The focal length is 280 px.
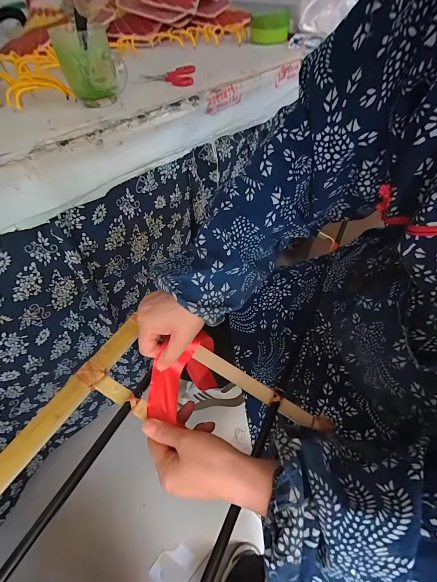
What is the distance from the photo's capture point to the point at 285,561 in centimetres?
19.7

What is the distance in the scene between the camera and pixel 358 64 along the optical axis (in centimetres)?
22.9

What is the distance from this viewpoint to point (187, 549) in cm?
70.2

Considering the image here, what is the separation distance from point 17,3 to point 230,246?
4.927 feet

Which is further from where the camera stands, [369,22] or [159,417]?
[159,417]

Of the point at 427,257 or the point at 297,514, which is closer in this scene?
the point at 297,514

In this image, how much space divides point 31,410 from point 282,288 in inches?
23.97

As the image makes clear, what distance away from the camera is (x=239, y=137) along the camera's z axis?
24.47 inches

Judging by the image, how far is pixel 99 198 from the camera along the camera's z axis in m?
0.447

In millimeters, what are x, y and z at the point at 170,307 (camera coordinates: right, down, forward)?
(-53, 18, 304)

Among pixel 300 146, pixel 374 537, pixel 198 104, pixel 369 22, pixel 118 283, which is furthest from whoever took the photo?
pixel 118 283

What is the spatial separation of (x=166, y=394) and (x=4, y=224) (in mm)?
312

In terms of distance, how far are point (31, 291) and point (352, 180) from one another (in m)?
0.500

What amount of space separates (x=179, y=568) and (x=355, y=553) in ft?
2.382

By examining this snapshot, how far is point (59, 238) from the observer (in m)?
0.433

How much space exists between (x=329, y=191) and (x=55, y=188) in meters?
0.368

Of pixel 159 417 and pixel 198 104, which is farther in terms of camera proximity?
pixel 198 104

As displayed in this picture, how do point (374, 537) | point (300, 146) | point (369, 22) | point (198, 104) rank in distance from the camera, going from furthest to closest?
point (198, 104)
point (300, 146)
point (369, 22)
point (374, 537)

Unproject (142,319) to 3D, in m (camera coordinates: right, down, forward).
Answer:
(-0.082, 0.030, 0.300)

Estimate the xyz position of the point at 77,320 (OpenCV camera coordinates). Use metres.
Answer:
(-0.289, 0.060, 0.568)

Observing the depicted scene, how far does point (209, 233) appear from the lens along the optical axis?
0.314 meters

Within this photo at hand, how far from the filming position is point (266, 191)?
0.308 meters

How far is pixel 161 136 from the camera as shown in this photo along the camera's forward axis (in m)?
0.464
